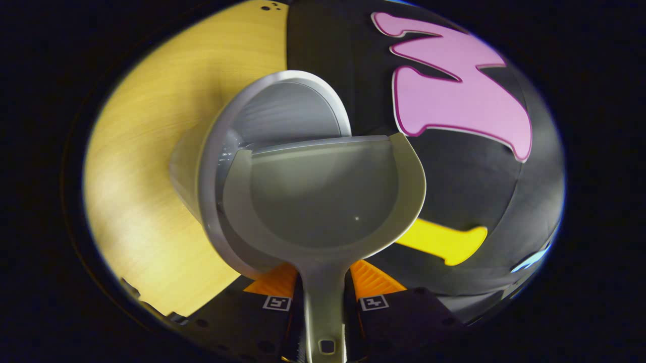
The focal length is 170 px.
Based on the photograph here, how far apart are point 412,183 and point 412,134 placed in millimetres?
207

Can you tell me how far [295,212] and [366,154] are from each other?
10.5 centimetres

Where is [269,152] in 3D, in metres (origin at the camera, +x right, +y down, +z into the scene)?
(-0.063, -0.044, 0.177)

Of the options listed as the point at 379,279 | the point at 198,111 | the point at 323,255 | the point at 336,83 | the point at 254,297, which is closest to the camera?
the point at 254,297

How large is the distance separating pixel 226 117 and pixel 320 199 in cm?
12.5

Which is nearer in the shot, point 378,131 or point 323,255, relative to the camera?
point 323,255

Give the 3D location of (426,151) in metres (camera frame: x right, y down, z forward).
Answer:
(0.211, -0.079, 0.276)

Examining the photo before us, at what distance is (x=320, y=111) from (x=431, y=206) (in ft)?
1.06

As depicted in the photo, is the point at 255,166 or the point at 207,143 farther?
the point at 255,166

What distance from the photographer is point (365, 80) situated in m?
0.28

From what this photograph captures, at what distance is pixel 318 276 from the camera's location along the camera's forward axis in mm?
105

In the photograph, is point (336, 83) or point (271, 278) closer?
point (271, 278)

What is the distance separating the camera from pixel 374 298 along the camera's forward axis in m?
0.07

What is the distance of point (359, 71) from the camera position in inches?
10.53

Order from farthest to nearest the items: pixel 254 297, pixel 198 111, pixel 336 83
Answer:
pixel 336 83, pixel 198 111, pixel 254 297

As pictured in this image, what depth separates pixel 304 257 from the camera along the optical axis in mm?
128

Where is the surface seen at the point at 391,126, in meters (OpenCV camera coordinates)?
(0.147, -0.145, 0.309)

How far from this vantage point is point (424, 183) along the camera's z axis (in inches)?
5.26

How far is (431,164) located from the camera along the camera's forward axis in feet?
0.91

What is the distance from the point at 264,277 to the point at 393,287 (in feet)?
0.30

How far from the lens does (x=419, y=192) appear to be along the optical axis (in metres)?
0.14

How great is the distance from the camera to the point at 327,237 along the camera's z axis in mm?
153

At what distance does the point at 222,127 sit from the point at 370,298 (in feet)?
0.48
